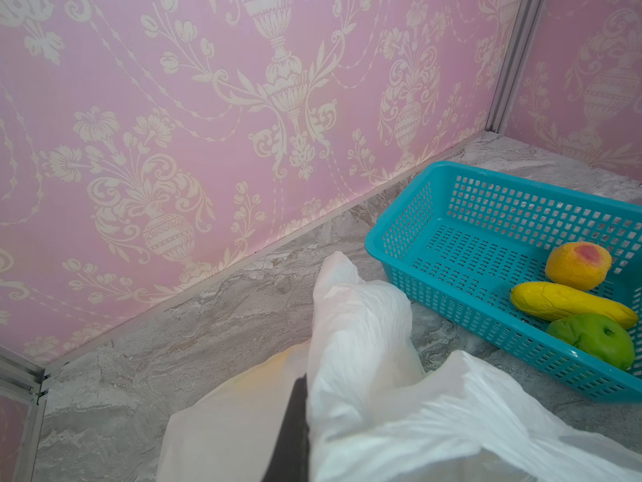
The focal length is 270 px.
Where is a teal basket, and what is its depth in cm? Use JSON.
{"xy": [464, 238], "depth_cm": 52.8}
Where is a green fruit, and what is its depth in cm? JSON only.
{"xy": [590, 332], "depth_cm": 31.9}
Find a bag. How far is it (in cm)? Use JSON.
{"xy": [456, 420], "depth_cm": 7.8}
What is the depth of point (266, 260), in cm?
57.1
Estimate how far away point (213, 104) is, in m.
0.42
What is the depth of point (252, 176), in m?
0.51
